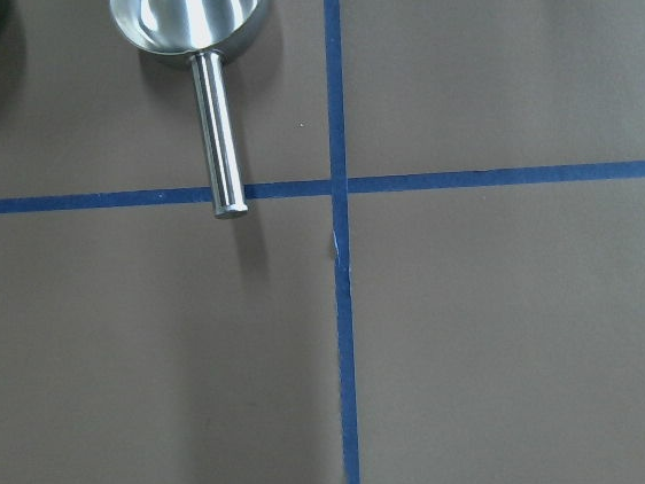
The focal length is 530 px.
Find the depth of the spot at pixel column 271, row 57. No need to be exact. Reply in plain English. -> Its depth is about 344 millimetres.
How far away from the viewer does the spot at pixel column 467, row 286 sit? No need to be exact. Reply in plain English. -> Around 331 millimetres.
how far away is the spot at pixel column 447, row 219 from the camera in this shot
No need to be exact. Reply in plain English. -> Depth: 333 millimetres.
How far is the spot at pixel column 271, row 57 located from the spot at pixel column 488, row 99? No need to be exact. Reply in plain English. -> That's roughly 141 millimetres.
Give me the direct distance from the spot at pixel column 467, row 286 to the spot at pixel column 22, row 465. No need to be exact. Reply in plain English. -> Straight line: 320 millimetres.
